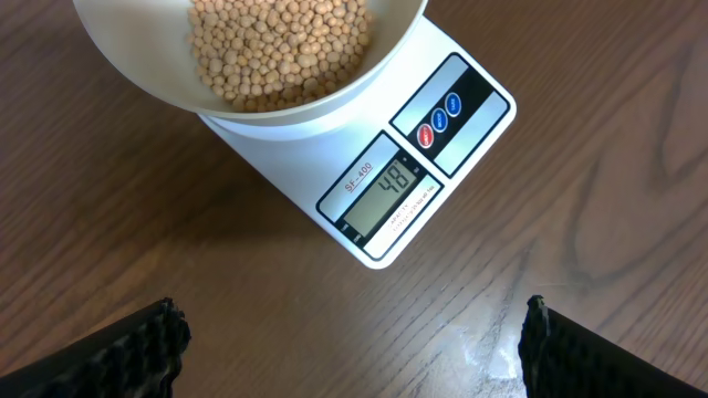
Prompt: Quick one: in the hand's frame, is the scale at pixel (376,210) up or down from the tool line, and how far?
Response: down 3.8 cm

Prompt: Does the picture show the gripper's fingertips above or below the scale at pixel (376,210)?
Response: below

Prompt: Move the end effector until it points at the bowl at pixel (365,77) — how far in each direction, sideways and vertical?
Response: right 0.4 cm / up 5.1 cm

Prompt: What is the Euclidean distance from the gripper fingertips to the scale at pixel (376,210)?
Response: ~14.4 cm

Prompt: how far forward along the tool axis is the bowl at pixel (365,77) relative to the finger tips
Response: ~9.3 cm

